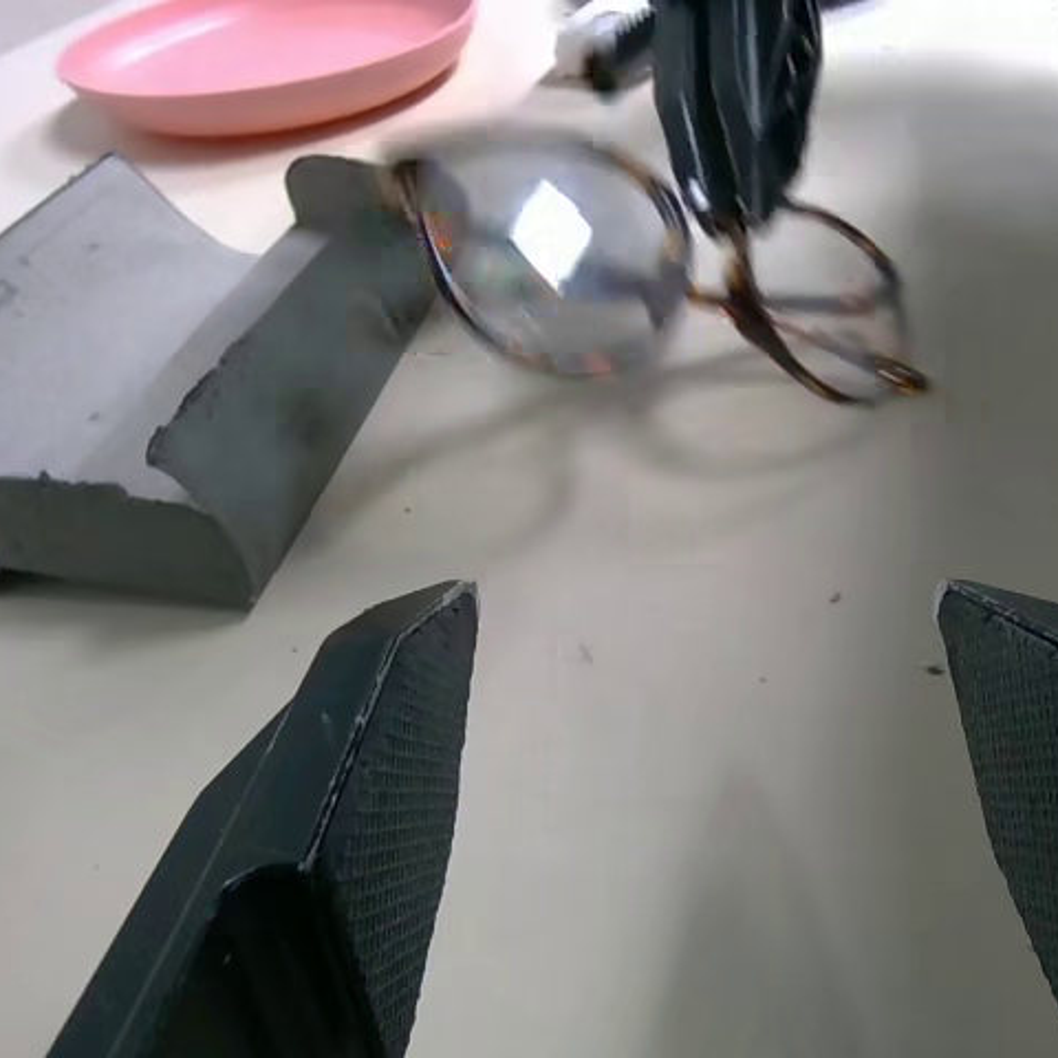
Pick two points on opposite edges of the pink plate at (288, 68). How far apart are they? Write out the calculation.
True size: about 18.6 cm
Edges: (58, 68), (448, 68)
Apparent size = 448 - 58 = 390 px
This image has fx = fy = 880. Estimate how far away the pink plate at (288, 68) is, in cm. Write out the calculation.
Distance from the camera = focal length * true size / apparent size = 880 * 18.6 / 390 = 42.0 cm
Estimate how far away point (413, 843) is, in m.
0.077
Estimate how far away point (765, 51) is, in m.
0.184
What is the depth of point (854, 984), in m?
0.121
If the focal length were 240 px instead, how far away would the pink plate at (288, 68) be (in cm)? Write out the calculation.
Distance from the camera = focal length * true size / apparent size = 240 * 18.6 / 390 = 11.4 cm
